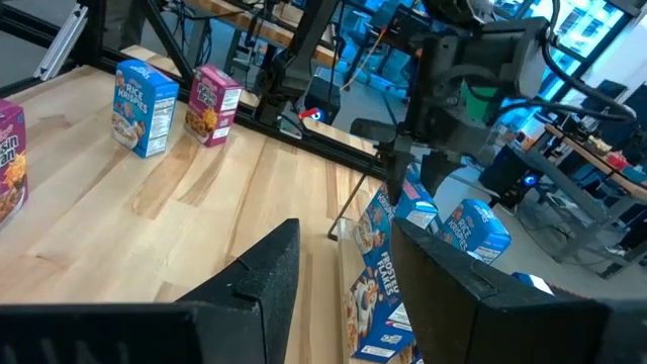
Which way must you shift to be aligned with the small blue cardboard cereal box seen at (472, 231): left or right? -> right
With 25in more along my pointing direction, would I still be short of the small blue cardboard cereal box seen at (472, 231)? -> no
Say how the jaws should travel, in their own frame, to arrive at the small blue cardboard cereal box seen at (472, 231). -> 7.4in right / 6.2in down / 11.2in forward
